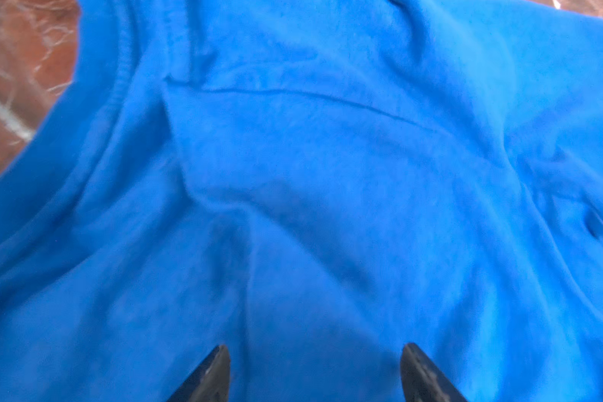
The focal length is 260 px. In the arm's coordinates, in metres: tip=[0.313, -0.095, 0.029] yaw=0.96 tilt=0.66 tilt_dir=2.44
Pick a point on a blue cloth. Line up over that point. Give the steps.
Blue cloth: at (315, 176)
Spot straight below the gripper: (311, 351)
Error right in the picture ≈ 0.001 m
Error up in the picture ≈ 0.069 m
Picture right, in the arm's axes = (cos(yaw), sin(yaw)) = (cos(0.96), sin(0.96)) = (0.574, 0.819)
Picture up, in the arm's axes = (-sin(yaw), cos(yaw)) = (-0.819, 0.574)
Move = error right * picture right + error up * picture up = 0.001 * (0.574, 0.819) + 0.069 * (-0.819, 0.574) = (-0.056, 0.040) m
Target = tip + move = (0.313, -0.095) + (-0.056, 0.040) = (0.257, -0.055) m
Distance to move = sqrt((-0.056)^2 + 0.040^2) = 0.069 m
Lined up before the move (within 0.02 m)? 0.069 >= 0.02, so no
